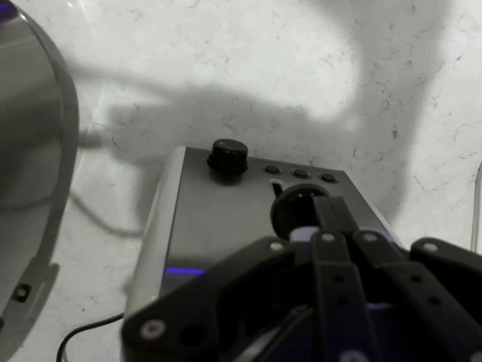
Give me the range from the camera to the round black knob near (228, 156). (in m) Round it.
0.25 m.
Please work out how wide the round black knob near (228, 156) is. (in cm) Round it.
3 cm.
